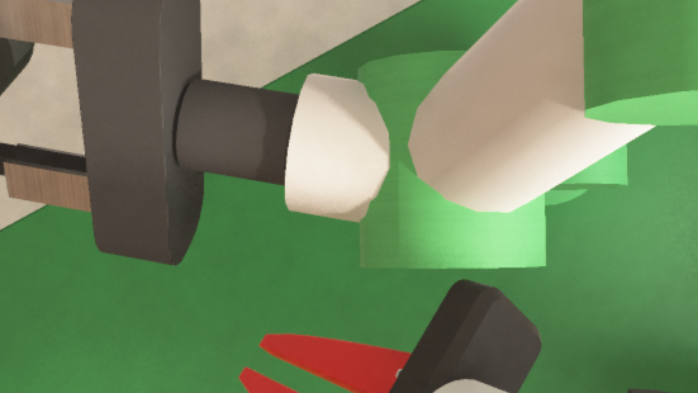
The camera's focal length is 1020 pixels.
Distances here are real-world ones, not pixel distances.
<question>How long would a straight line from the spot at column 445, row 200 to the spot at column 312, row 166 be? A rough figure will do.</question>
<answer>about 60 mm</answer>
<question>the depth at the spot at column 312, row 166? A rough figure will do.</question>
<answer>about 440 mm</answer>
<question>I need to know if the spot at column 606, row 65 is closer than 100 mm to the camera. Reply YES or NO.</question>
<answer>NO</answer>
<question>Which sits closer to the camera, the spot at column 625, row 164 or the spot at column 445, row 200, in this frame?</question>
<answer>the spot at column 445, row 200</answer>
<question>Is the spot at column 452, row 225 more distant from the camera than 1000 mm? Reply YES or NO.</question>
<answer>NO</answer>
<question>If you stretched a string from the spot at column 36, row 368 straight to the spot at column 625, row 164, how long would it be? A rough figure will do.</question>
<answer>about 463 mm</answer>
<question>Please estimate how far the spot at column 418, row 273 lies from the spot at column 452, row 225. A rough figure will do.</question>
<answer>about 367 mm</answer>
